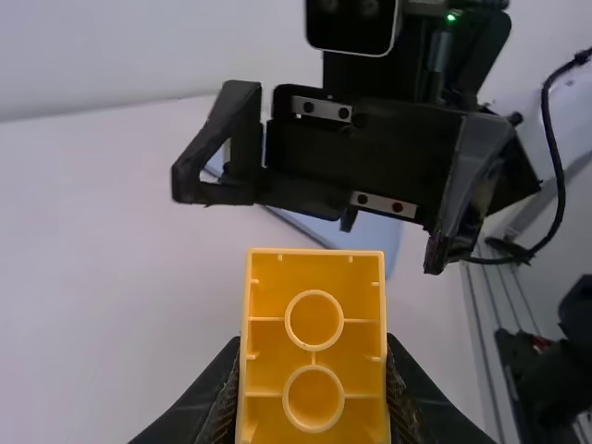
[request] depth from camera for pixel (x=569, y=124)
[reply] ~242mm.
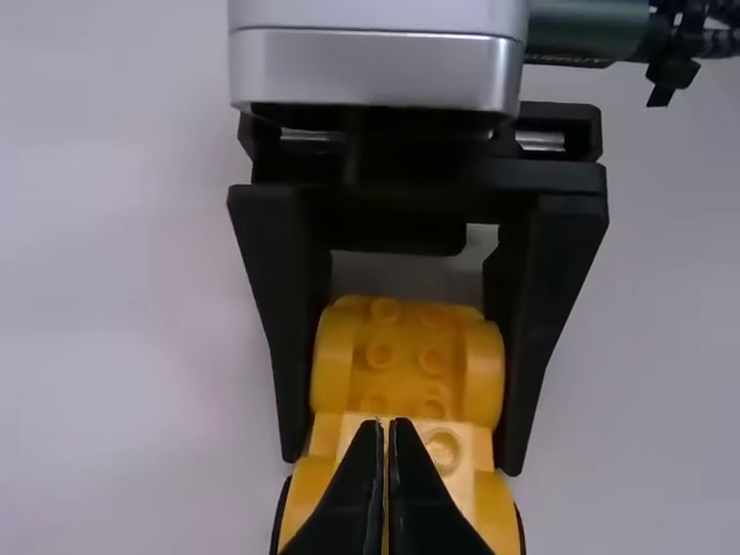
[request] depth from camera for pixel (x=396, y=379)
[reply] ~119mm.
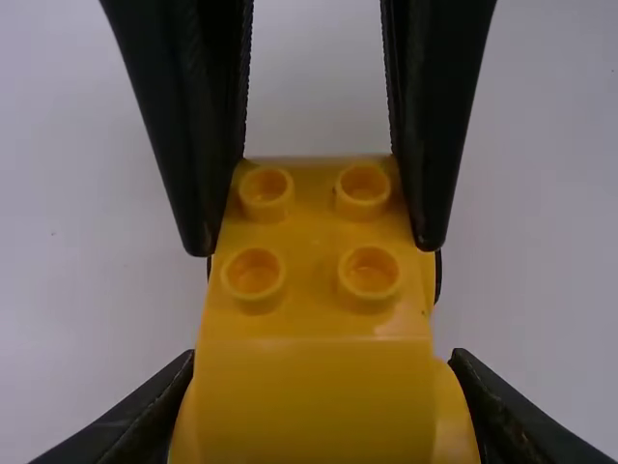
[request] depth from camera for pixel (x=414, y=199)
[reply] ~61mm.
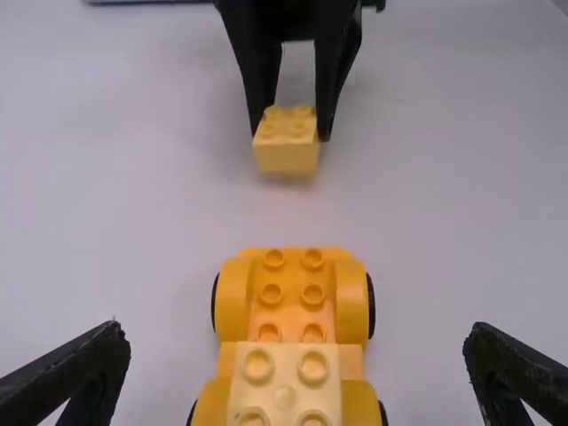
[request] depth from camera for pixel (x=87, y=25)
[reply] ~367mm.
